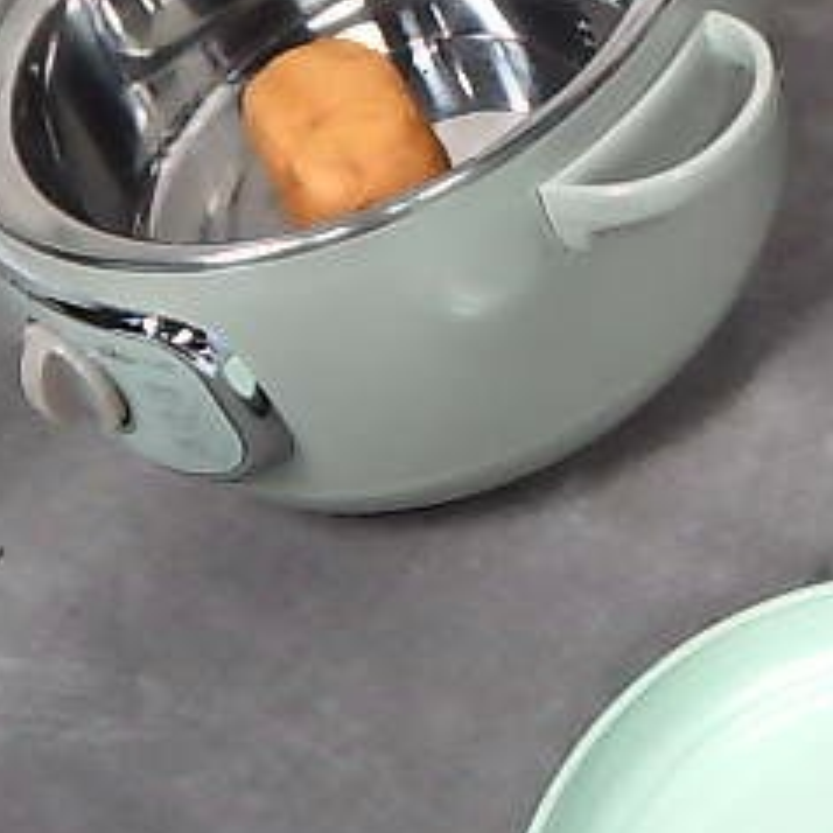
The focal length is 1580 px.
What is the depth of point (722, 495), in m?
0.467
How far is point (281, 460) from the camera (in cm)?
44.7
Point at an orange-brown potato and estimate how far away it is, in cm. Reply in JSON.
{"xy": [344, 138], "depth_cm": 46.8}
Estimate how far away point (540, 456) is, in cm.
45.9
